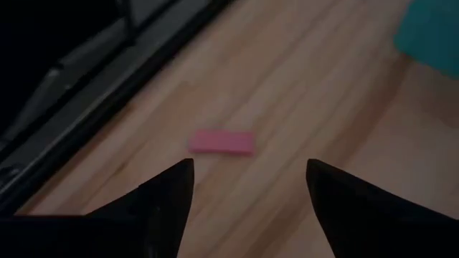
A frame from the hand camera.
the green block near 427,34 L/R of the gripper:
right
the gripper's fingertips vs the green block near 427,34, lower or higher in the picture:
lower
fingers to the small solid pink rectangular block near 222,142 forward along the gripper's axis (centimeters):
18
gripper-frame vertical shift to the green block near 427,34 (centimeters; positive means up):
7
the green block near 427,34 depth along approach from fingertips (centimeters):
20
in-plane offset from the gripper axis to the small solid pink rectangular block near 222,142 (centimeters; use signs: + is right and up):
[-2, -6]
